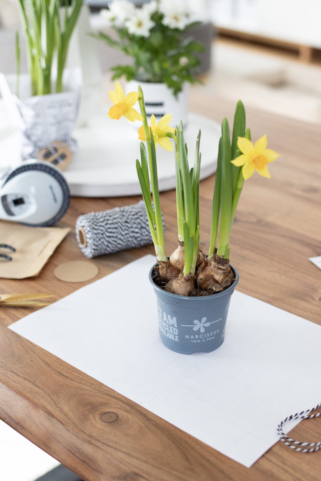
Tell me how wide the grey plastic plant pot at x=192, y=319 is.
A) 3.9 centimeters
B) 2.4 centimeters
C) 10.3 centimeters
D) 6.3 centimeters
C)
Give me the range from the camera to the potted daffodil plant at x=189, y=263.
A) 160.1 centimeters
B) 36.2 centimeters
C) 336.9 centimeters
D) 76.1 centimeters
D)
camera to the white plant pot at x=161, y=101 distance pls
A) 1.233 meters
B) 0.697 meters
A)
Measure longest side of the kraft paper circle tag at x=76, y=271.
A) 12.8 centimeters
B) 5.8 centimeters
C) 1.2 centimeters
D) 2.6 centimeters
B)
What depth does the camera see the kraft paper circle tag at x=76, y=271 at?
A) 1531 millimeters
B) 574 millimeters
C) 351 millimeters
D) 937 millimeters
D)
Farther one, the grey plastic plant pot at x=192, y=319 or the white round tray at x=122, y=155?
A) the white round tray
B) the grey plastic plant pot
A)
